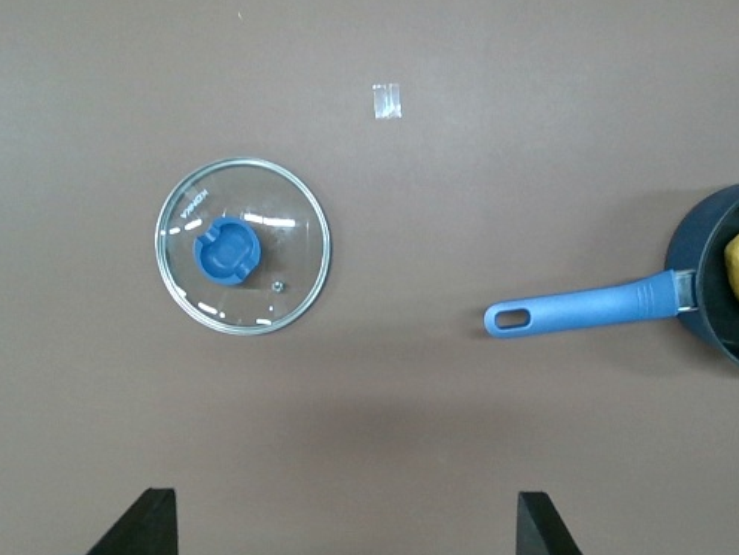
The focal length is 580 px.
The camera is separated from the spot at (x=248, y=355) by 574 mm.
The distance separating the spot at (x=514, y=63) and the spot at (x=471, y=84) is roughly 43 mm.
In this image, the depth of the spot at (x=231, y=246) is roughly 512 mm.
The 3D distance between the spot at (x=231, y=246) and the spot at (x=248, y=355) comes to 121 mm.
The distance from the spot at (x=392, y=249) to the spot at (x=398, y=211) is 37 mm.
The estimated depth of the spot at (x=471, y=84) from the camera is 529 mm.
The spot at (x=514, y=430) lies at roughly 556 mm from the camera.
